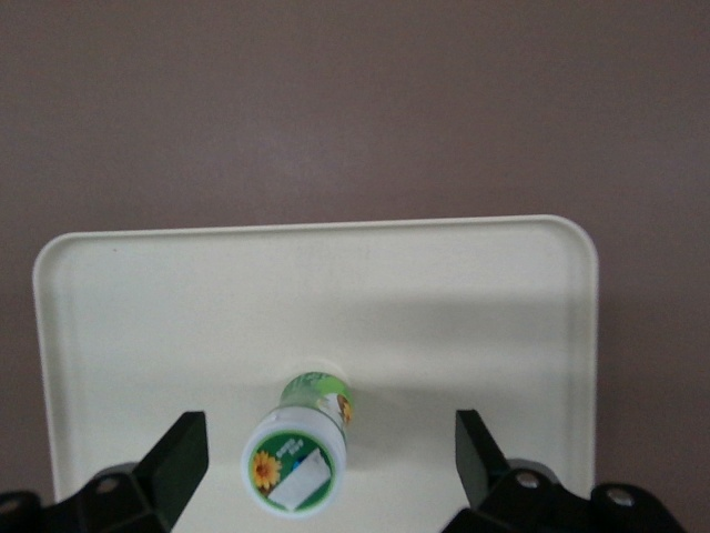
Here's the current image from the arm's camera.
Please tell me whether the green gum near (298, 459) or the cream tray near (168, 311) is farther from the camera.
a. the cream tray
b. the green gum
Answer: a.
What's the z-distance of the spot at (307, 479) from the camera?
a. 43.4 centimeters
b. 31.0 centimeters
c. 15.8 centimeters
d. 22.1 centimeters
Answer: d.
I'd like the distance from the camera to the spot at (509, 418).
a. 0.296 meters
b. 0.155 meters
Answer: a.
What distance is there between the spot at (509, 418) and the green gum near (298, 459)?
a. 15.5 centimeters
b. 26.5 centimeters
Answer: a.
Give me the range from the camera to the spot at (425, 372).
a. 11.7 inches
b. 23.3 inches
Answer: a.
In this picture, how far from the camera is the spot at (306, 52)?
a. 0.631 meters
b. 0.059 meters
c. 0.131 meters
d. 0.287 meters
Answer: d.
